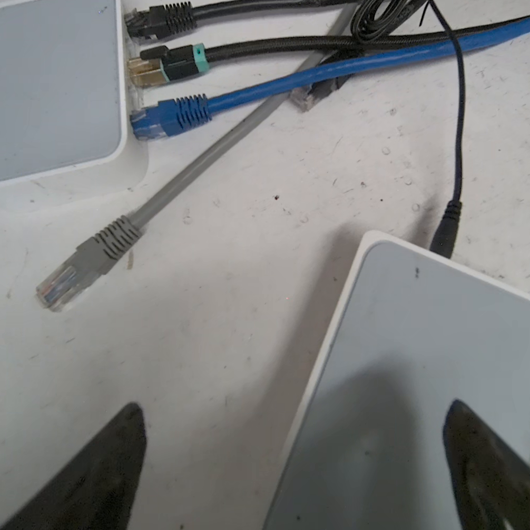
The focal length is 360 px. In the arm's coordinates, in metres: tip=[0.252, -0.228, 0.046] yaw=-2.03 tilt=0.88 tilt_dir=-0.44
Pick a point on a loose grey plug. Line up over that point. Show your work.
Loose grey plug: at (72, 273)
Going straight down, the gripper lands at: (289, 414)
Gap right in the image ≈ -0.090 m
Gap up in the image ≈ 0.048 m
Image right, in the arm's axes = (cos(yaw), sin(yaw)) = (cos(-2.03), sin(-2.03)) = (-0.443, -0.896)
Image up, in the arm's axes = (-sin(yaw), cos(yaw)) = (0.896, -0.443)
Move = gap right × image right + gap up × image up = -0.090 × (-0.443, -0.896) + 0.048 × (0.896, -0.443) = (0.083, 0.059) m
Target = tip + move = (0.252, -0.228) + (0.083, 0.059) = (0.335, -0.169) m
Distance to move = √(0.083² + 0.059²) = 0.102 m
Lined up already (within 0.02 m)? 0.102 ≥ 0.02, so no
